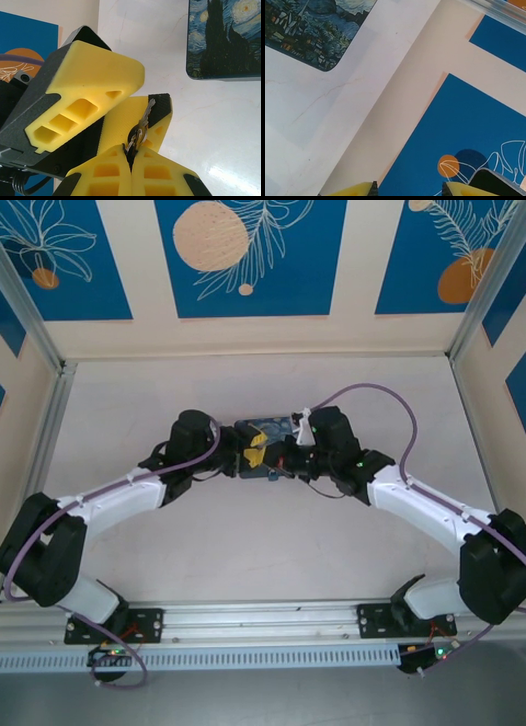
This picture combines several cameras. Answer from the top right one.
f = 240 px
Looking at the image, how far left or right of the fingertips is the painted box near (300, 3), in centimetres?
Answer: Roughly 6.3 centimetres left.
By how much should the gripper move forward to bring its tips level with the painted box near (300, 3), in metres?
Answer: 0.080 metres more.
